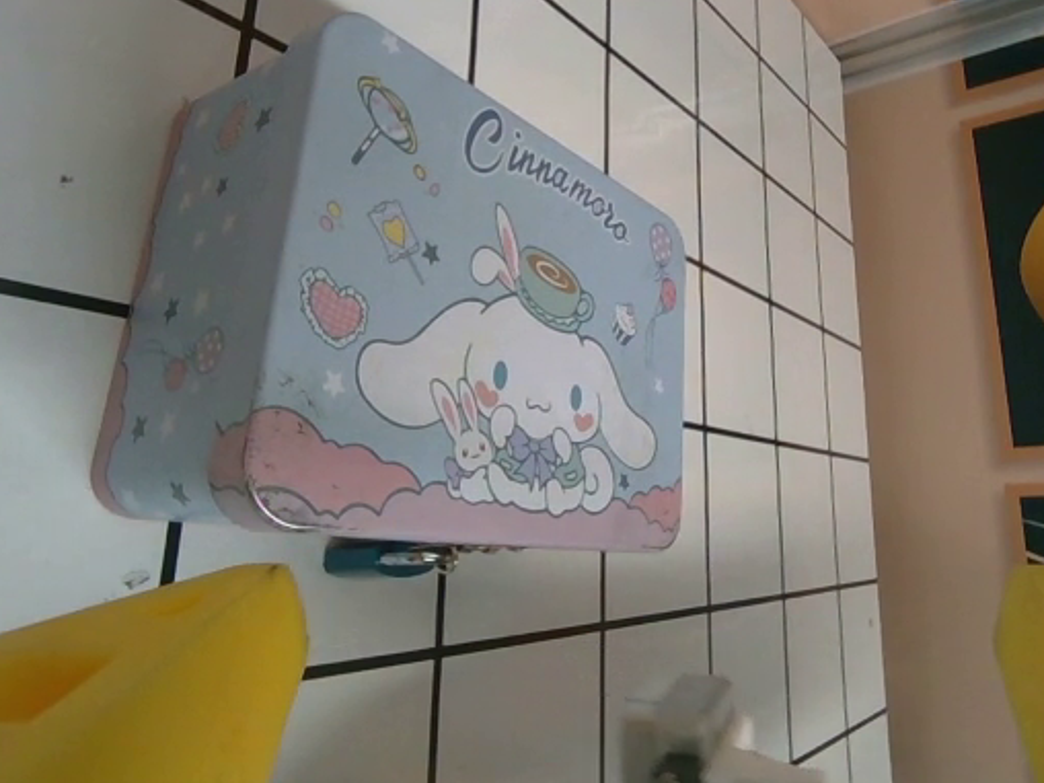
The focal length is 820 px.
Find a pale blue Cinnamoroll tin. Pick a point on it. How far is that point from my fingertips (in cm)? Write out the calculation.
Where the fingertips would meet: at (651, 602), depth ~ 9.4 cm
Pale blue Cinnamoroll tin: at (397, 282), depth ~ 20.5 cm
Forward = object depth - fingertip depth = 20.5 - 9.4 = 11.1 cm
Right of the fingertips ~ -6.2 cm
Down from the fingertips ~ -4.0 cm
Distance = sqrt(forward**2 + right**2 + down**2) = sqrt(11.1**2 + (-6.2)**2 + (-4.0)**2) = 13.3 cm
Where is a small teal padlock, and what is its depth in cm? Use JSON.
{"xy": [383, 562], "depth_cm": 24.5}
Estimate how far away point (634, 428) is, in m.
0.282
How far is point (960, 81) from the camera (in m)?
0.806
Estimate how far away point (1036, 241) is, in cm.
73.2
